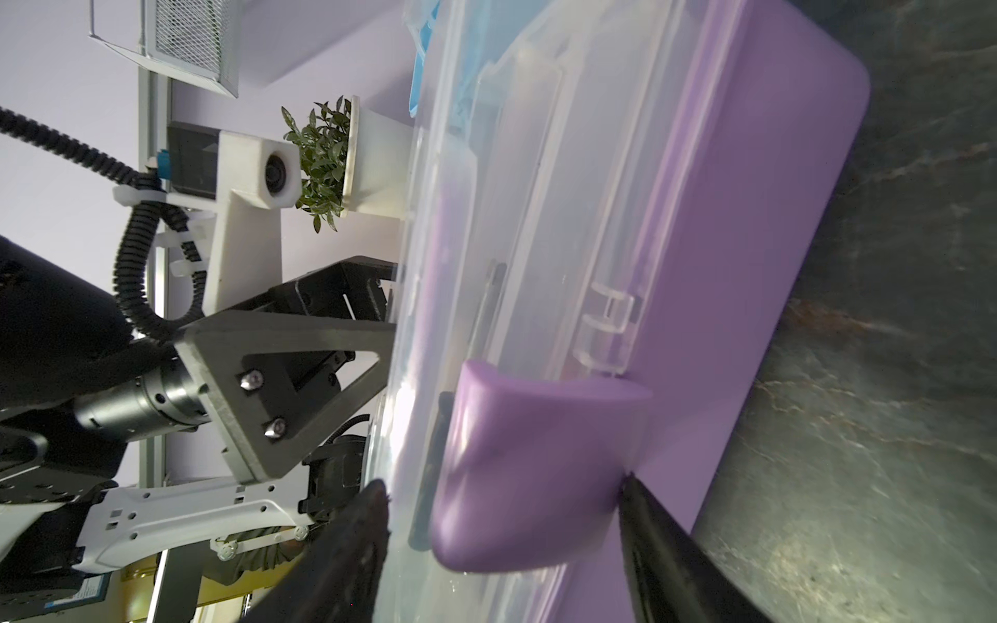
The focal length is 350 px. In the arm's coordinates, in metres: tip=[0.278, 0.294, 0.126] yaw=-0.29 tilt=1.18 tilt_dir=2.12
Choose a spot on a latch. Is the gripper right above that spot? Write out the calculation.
Latch: at (540, 475)
Where the gripper would land: (674, 472)
Gap right in the picture ≈ 0.018 m, ignoring height (the point only appears left of the landing spot because of the viewpoint)
Gap up in the picture ≈ 0.010 m
Picture right, in the arm's axes = (cos(yaw), sin(yaw)) = (cos(-0.29), sin(-0.29)) = (0.958, -0.286)
Picture up, in the arm's axes = (-sin(yaw), cos(yaw)) = (0.286, 0.958)
Move = gap right × picture right + gap up × picture up = 0.018 × (0.958, -0.286) + 0.010 × (0.286, 0.958) = (0.020, 0.004) m
New position = tip + move = (0.278, 0.294) + (0.020, 0.004) = (0.298, 0.298) m
Distance to move = √(0.020² + 0.004²) = 0.02040 m
Lined up (within 0.02 m)? 0.02040 ≥ 0.02, so no
